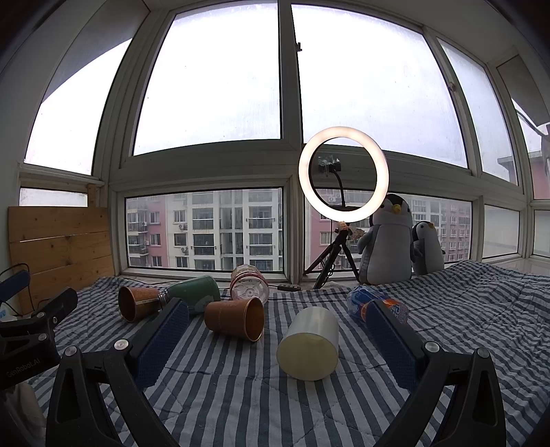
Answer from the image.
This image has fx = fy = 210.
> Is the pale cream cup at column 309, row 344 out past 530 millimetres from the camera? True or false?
False
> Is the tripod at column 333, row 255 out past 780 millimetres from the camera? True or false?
False
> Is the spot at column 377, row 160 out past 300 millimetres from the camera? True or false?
True
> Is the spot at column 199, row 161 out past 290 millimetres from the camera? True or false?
True
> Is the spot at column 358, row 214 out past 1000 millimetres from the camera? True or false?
False
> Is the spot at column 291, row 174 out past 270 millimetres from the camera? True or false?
True
